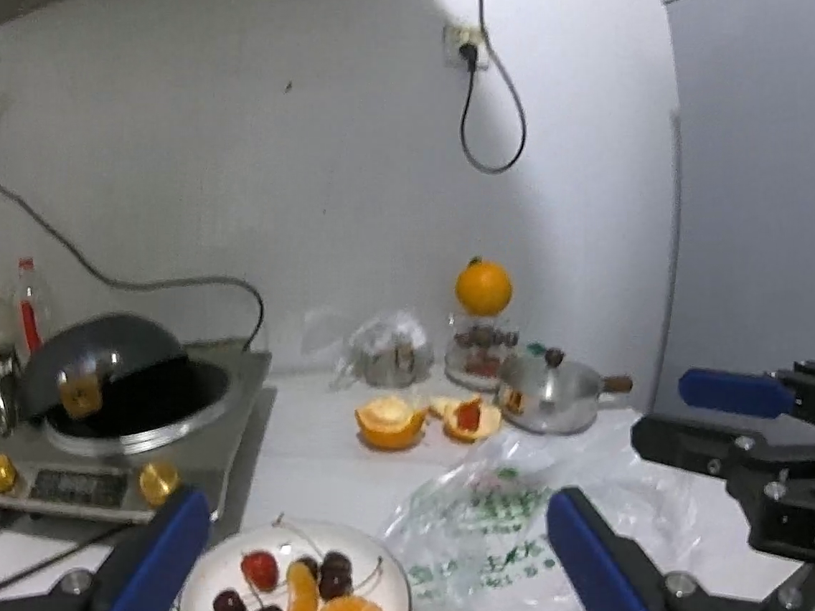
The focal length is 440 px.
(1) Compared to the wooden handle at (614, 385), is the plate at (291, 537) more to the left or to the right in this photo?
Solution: Left.
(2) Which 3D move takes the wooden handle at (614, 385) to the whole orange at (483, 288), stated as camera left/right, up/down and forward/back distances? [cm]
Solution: 20.1 cm to the left, 15.4 cm up and 6.5 cm forward.
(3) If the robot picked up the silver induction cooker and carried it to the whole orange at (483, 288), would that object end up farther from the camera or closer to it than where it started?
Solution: Farther.
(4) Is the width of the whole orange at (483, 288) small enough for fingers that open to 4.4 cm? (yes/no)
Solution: No.
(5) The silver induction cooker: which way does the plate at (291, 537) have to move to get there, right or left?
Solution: Left.
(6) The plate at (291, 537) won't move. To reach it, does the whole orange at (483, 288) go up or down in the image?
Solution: Down.
